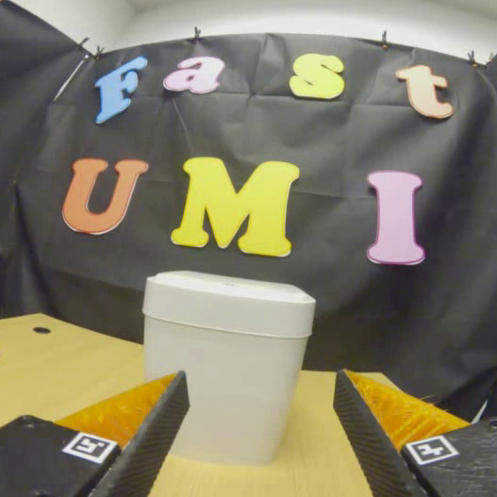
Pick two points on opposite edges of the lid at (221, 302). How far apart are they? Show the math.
Actual span ≈ 18.8 cm
Edges: (145, 292), (313, 315)
Span in the image = √((313 - 145)² + (315 - 292)²) = 170 px
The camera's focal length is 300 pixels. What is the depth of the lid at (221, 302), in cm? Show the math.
Depth = focal length · actual span / span in the image = 300 · 18.8 / 170 = 33.2 cm
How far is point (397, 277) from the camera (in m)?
0.78
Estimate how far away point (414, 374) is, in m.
0.74
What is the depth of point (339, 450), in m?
0.37
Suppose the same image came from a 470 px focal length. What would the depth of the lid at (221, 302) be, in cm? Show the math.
Depth = focal length · actual span / span in the image = 470 · 18.8 / 170 = 52.0 cm
